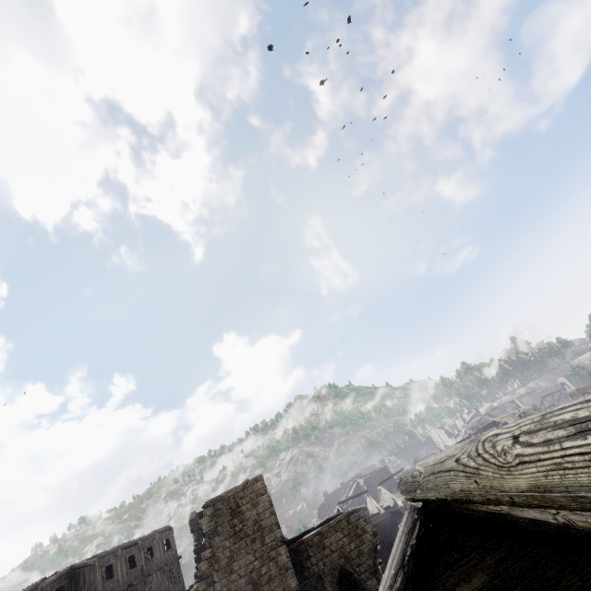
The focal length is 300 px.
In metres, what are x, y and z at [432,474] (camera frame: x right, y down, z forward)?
(1.40, 1.82, 3.01)

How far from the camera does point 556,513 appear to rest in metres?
3.94

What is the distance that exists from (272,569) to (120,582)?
16407 millimetres

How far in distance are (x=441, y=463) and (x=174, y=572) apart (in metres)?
39.0

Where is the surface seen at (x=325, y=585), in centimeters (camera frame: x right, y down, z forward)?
(188, 1818, 1850)

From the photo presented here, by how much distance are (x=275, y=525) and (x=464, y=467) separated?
21845 millimetres

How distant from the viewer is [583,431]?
1.18 metres

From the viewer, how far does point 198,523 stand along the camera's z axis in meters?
22.3

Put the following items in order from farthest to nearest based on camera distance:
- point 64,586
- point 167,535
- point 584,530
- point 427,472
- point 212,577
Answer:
point 167,535 → point 64,586 → point 212,577 → point 584,530 → point 427,472

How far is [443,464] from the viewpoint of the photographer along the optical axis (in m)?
2.71

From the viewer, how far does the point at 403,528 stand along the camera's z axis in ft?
13.1

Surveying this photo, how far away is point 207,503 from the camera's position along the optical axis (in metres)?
19.6

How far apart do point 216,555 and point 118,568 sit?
14181mm

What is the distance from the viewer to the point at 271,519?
63.3ft

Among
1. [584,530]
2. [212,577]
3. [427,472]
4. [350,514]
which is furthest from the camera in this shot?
[350,514]

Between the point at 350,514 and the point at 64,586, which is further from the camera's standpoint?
the point at 64,586

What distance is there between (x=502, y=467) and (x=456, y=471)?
31.3 inches

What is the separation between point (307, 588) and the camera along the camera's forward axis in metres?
18.3

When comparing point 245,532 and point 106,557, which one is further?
point 106,557

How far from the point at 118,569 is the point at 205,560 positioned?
1376 centimetres

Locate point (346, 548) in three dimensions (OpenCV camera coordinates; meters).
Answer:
(3.40, 16.77, 19.62)

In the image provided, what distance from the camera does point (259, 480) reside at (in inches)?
809

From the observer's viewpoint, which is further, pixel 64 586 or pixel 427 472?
pixel 64 586
